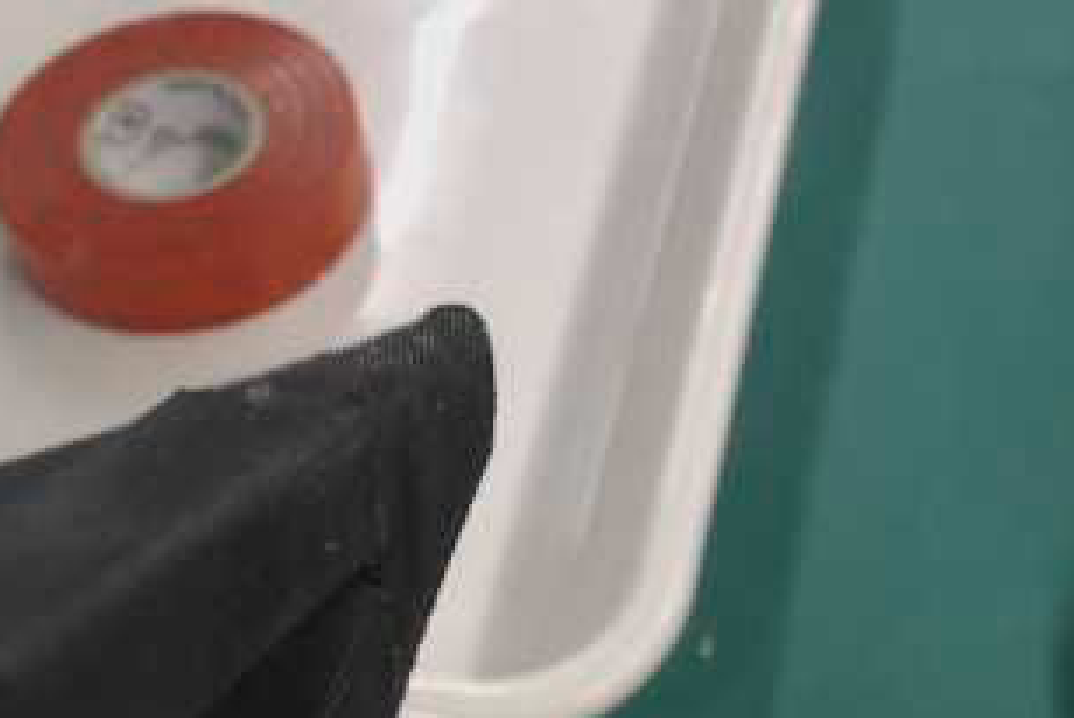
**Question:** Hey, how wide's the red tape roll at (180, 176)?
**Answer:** 71 mm

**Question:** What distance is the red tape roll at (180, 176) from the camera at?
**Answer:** 445 mm

